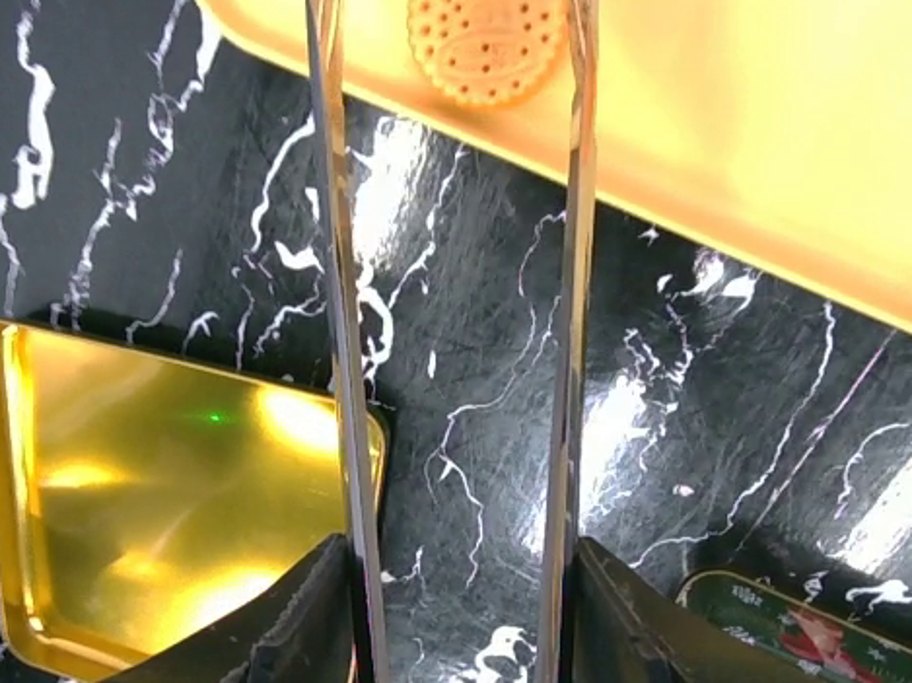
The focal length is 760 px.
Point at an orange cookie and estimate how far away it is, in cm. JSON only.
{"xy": [485, 32], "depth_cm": 22.1}
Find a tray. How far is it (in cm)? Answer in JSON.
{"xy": [813, 125], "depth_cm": 22.1}
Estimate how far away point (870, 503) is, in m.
0.262
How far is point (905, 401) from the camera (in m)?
0.247
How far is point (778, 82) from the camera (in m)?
0.219
